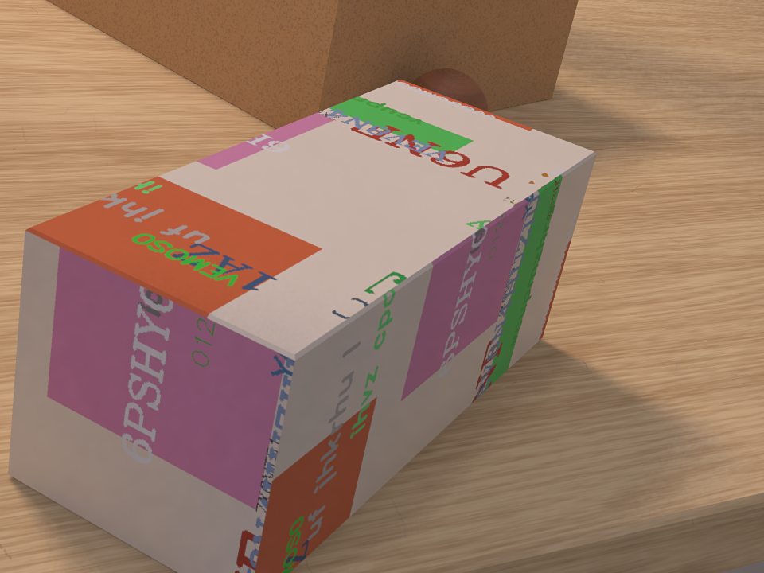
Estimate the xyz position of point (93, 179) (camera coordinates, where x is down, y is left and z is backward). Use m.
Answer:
(-0.041, 0.110, -0.481)

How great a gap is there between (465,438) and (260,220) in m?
0.10

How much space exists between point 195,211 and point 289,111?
0.819ft

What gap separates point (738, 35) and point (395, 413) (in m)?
0.65

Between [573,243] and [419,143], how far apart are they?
0.500 feet

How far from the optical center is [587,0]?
895 millimetres

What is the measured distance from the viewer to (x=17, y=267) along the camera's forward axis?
1.352ft

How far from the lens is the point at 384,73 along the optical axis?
0.56 m

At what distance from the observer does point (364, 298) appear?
0.945ft

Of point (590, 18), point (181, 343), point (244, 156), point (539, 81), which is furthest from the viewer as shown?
point (590, 18)

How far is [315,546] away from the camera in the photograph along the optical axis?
12.44 inches

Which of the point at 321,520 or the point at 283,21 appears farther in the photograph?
the point at 283,21

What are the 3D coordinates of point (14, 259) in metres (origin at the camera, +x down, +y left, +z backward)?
(-0.009, 0.121, -0.416)

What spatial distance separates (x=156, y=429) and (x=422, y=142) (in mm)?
138

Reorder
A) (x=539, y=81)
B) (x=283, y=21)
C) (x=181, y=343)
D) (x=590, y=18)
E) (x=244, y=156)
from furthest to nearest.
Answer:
1. (x=590, y=18)
2. (x=539, y=81)
3. (x=283, y=21)
4. (x=244, y=156)
5. (x=181, y=343)

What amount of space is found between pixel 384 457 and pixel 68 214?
0.10 meters

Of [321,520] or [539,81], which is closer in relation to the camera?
[321,520]

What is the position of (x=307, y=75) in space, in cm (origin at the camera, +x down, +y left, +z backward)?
(-9.1, 3.2, -54.0)

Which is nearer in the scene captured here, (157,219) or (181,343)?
(181,343)

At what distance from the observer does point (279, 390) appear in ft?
0.87

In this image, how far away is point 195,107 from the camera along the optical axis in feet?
1.86

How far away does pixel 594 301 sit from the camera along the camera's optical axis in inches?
18.62

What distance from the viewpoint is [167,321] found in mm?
274
